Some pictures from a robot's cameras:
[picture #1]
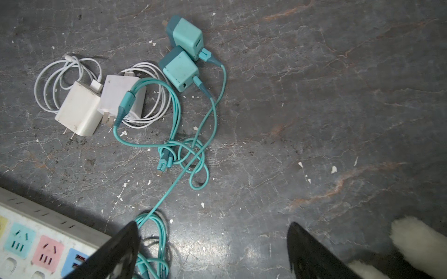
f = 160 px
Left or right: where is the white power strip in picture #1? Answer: left
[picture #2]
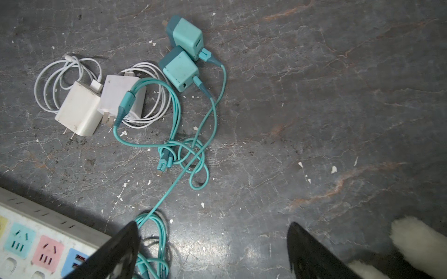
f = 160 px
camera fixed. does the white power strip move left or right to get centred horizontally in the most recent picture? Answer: right
